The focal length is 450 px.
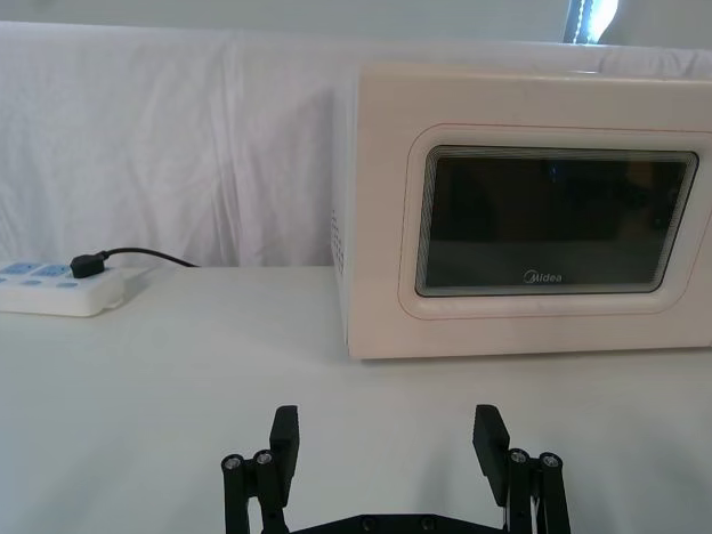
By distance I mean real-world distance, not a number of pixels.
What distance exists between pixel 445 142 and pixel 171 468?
0.949 feet

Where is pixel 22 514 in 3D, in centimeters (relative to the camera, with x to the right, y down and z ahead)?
(-19.1, 14.2, 26.1)

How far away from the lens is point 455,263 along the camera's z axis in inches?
14.68

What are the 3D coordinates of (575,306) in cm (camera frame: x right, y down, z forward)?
(19.4, 3.5, 39.7)

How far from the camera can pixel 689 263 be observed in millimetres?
393

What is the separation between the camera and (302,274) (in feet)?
1.966

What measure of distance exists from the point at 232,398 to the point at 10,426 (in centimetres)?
15.4

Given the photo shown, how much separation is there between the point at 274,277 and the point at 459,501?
37.5cm

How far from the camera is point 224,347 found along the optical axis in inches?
16.95

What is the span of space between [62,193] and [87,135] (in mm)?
91

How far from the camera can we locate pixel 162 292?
1.753 feet

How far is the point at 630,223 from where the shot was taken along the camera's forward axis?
0.377 metres

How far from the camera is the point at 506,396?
0.370 m

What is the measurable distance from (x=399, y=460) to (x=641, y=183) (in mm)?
290

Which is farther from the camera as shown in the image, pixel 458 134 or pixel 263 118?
pixel 263 118

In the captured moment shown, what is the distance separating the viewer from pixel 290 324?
47.3 cm

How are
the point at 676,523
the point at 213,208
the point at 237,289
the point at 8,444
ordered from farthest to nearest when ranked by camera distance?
the point at 213,208
the point at 237,289
the point at 8,444
the point at 676,523

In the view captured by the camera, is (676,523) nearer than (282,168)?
Yes

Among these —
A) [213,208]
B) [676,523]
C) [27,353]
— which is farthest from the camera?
[213,208]

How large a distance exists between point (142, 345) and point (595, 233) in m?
0.420

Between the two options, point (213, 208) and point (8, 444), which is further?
point (213, 208)

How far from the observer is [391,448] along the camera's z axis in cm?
31.4

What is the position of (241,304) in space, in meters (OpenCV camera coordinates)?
(-0.130, 0.042, 0.515)
